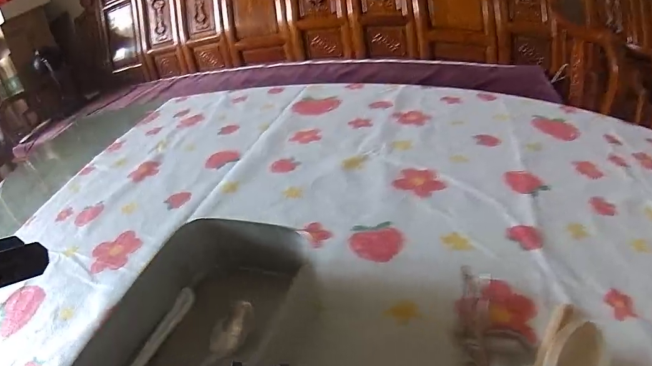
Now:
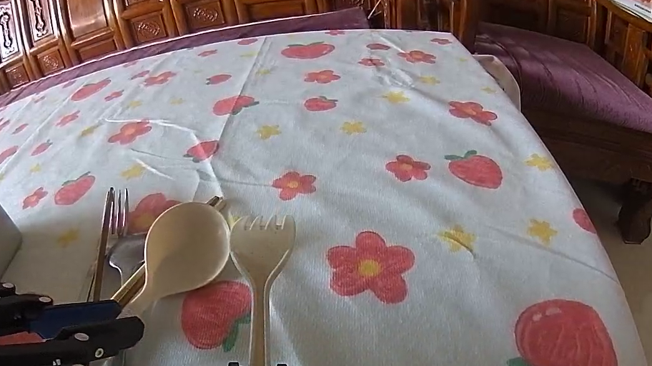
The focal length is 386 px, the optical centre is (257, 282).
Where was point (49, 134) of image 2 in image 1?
[288, 150]
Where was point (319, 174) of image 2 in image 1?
[633, 296]
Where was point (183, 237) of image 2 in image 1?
[575, 356]
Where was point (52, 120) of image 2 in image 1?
[279, 131]
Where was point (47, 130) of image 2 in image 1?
[280, 143]
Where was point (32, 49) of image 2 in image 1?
[188, 41]
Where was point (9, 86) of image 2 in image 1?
[157, 74]
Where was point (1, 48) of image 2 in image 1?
[152, 34]
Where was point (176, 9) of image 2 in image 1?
[356, 29]
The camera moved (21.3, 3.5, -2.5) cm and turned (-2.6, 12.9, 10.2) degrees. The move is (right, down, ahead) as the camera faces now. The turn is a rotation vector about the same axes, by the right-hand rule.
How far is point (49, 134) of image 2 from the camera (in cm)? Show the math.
Match in image 1: (288, 150)
Lens distortion: too large to triangulate
Estimated depth ≈ 48.4 cm
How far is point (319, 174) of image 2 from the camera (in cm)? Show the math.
Match in image 1: (633, 296)
Lens distortion: too large to triangulate
Estimated depth ≈ 29.6 cm
